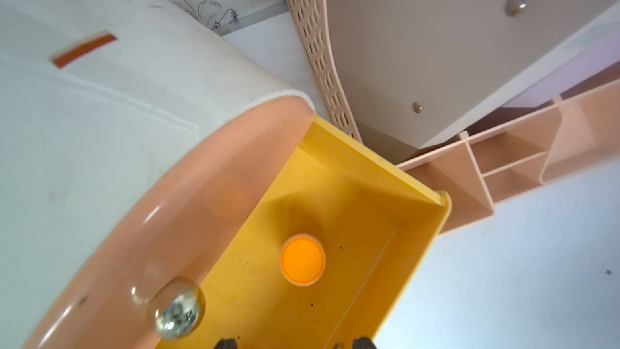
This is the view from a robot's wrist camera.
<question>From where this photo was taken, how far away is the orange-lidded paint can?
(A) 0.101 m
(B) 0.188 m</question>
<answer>B</answer>
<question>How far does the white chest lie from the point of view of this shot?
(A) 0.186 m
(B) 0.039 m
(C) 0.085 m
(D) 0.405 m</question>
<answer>C</answer>
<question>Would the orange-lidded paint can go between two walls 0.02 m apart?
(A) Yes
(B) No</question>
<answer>B</answer>
